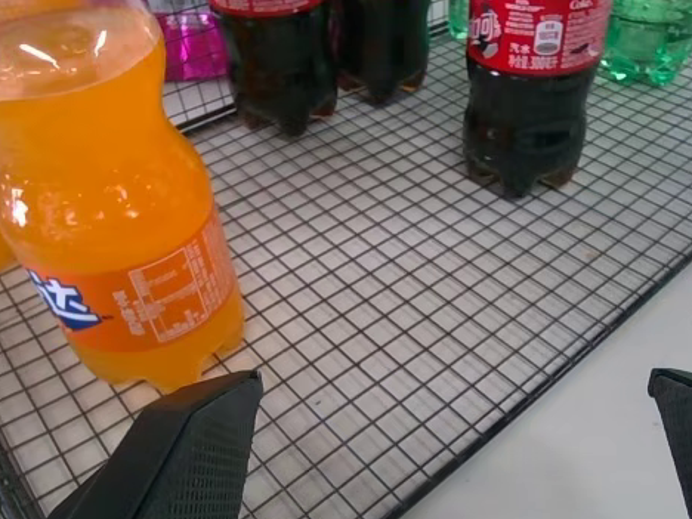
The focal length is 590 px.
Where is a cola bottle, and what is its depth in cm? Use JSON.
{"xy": [271, 14], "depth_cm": 27.5}
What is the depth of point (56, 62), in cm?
13.8
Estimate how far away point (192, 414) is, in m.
0.077
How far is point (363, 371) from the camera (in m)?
0.229
